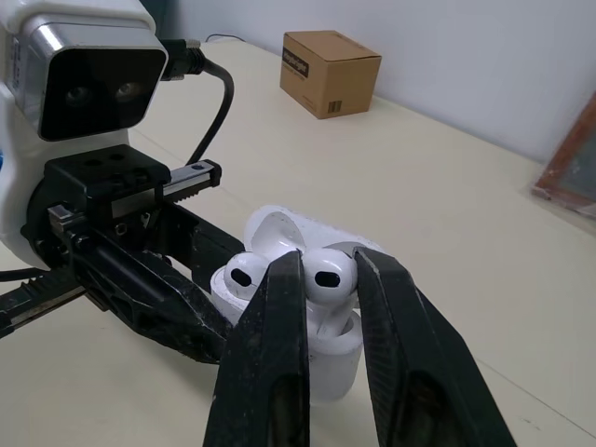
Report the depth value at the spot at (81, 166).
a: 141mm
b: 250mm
a
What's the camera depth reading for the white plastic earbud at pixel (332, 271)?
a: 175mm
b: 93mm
b
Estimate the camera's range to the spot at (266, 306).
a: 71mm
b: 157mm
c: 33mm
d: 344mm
a
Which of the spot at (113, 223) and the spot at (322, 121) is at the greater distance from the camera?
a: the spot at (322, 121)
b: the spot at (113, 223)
a
